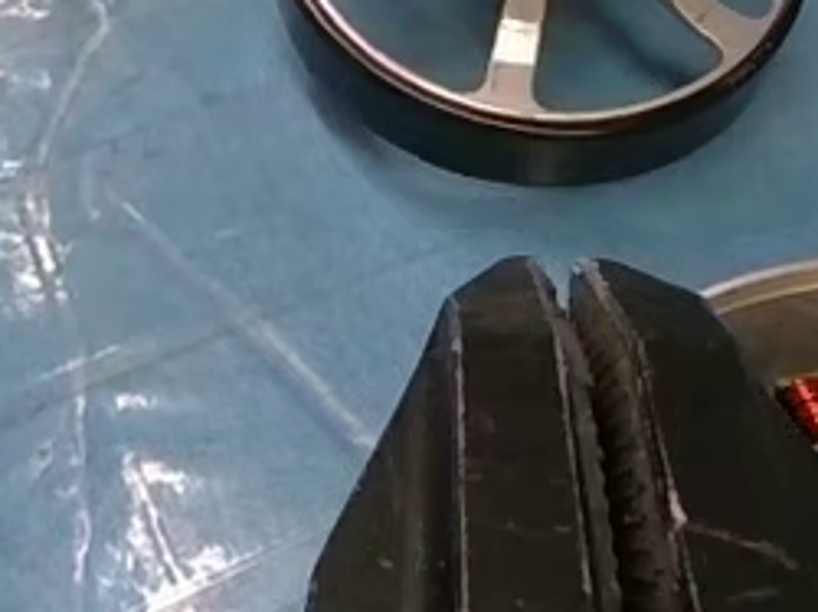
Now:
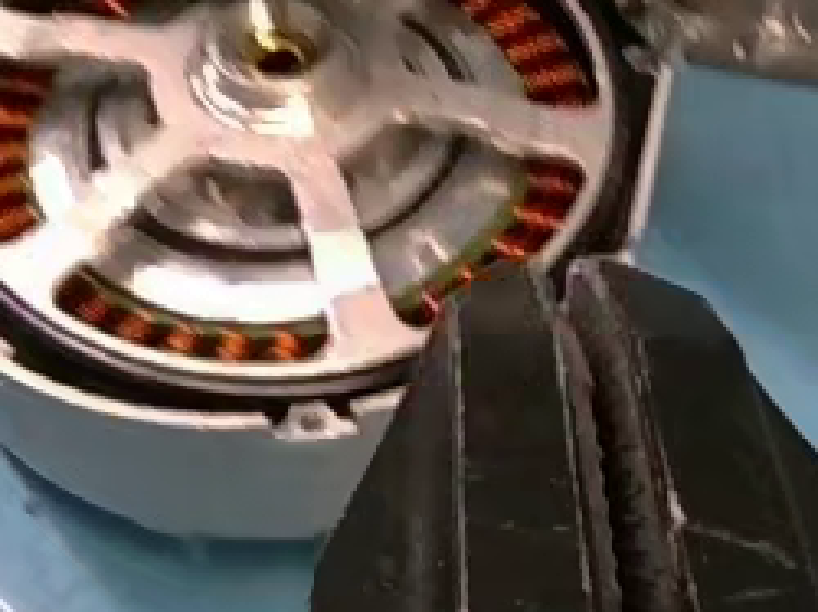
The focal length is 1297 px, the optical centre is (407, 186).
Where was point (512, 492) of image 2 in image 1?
on the gripper
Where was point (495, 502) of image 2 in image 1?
on the gripper
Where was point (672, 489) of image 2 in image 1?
on the gripper
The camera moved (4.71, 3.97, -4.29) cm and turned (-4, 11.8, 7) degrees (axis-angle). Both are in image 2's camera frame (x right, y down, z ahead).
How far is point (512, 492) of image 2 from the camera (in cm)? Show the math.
Match in image 1: it moves with the camera, so can't triangulate
Depth by eye: about 6.9 cm
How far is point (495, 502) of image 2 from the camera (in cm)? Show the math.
Match in image 1: it moves with the camera, so can't triangulate
Depth by eye: about 6.9 cm
